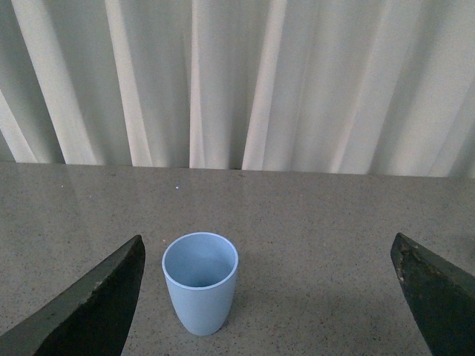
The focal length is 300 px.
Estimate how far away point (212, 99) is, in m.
0.576
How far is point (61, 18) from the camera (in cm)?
50.5
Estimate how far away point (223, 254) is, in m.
0.339
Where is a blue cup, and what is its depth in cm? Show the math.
Location: (200, 261)
Edge pixels: (200, 232), (200, 335)
Size in the image = 335 - 232 = 103 px
Physical size ≈ 11.8 cm
Depth = focal length · physical size / size in the image = 300 · 11.8 / 103 = 34.4 cm
